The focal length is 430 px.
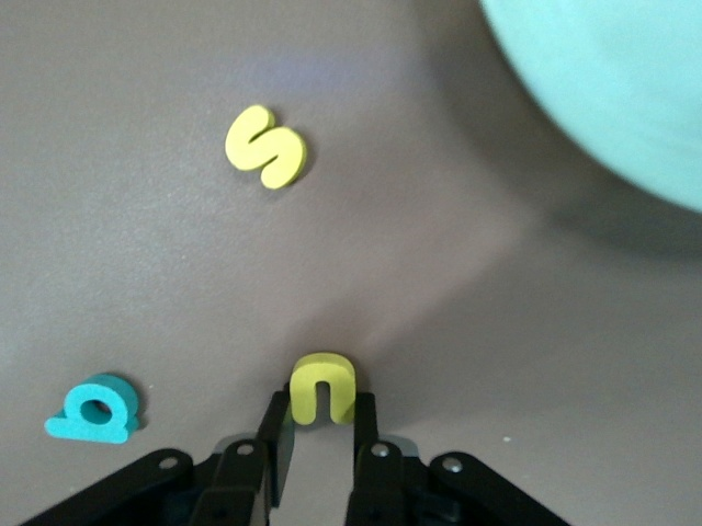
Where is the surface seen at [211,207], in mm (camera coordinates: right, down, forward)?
(-49, -19, 144)

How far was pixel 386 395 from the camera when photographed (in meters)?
0.16

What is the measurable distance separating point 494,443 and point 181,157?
0.15m

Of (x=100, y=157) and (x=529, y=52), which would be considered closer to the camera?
(x=529, y=52)

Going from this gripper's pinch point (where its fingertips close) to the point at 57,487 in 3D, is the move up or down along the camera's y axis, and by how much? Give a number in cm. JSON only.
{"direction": "down", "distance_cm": 3.2}

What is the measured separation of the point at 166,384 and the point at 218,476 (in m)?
0.07

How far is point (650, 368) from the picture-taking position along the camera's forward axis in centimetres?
15.0

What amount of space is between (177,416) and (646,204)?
183 millimetres

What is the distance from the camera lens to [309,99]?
0.14 meters

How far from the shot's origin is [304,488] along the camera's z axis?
0.17 metres

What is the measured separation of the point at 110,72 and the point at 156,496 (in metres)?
0.13

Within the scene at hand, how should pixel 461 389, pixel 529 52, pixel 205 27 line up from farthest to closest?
pixel 461 389
pixel 205 27
pixel 529 52

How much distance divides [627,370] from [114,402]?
187 mm

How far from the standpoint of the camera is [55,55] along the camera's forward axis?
136 millimetres

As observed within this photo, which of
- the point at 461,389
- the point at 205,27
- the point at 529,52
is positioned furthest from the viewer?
the point at 461,389

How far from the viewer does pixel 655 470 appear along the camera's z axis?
159 mm

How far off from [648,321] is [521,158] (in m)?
0.07

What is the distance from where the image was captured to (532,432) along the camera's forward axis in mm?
158

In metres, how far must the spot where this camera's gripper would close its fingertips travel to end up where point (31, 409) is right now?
0.12

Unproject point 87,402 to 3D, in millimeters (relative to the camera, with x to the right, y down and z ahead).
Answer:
(-100, 52, 157)

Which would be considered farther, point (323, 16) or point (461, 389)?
point (461, 389)

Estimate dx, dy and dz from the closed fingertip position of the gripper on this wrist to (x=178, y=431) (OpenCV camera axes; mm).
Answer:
(-58, 5, 1)

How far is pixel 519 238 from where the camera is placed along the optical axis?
0.464ft

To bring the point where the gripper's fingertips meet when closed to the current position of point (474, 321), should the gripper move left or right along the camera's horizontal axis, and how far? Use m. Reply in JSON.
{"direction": "right", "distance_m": 0.053}

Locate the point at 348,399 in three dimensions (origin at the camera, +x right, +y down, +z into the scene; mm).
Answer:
(-2, 47, 148)

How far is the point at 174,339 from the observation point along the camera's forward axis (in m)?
0.16
